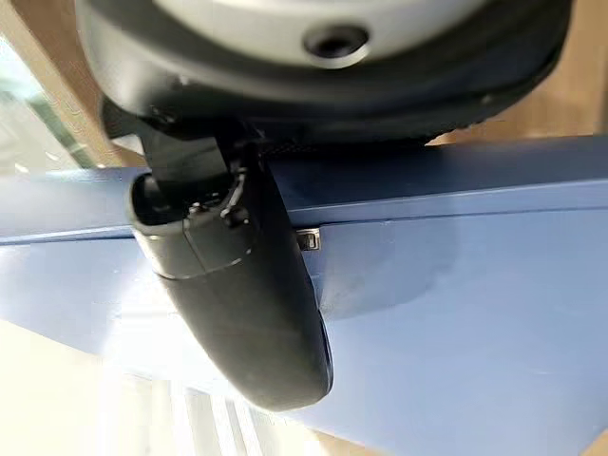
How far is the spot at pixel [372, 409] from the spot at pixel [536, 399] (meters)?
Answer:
0.078 m
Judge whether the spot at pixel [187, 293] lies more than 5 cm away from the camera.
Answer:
Yes
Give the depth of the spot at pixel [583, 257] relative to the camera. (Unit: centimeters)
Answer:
9.1 cm
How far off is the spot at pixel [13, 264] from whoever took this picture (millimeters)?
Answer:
116 mm
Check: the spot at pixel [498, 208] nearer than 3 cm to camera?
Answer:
No
